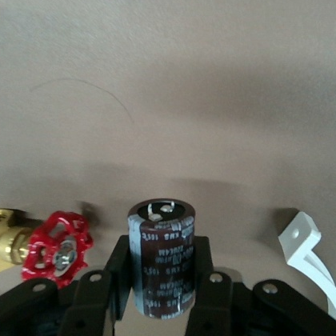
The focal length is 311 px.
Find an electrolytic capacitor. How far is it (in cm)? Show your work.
Pixel: (161, 258)
Endpoints: (161, 198), (161, 318)
Size in the image = 318 - 198 = 120 px
Actual size ≈ 5.2 cm
Depth = focal length · actual size / size in the image = 311 · 5.2 / 120 = 13.5 cm
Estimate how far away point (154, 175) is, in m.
0.20
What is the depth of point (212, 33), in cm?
17.2
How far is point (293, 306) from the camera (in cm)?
10.0
